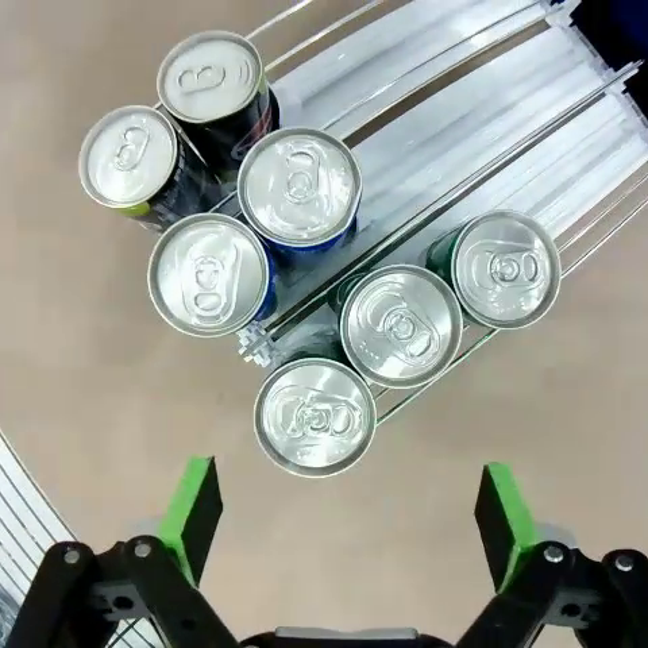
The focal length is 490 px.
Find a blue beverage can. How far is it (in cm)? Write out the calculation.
Position in the image: (300, 178)
Edges: (245, 218), (356, 162)
Apparent span = sqrt((356 - 245)^2 + (218 - 162)^2) = 124 px
Physical span: about 5.2 cm
Depth = focal length * physical span / apparent span = 490 * 5.2 / 124 = 20.5 cm
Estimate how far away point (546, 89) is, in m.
0.33
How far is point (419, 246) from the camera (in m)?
0.33
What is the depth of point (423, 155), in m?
0.33
